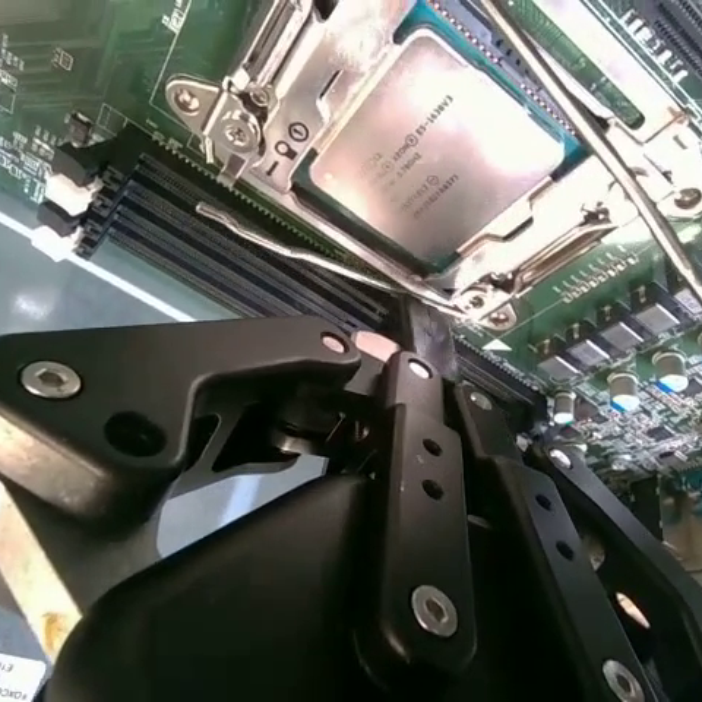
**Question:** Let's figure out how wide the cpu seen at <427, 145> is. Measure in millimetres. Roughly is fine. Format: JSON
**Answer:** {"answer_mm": 37}

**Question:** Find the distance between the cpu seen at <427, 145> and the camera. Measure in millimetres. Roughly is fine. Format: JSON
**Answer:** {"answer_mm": 114}

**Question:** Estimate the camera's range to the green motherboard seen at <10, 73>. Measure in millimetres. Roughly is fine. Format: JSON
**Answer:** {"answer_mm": 128}

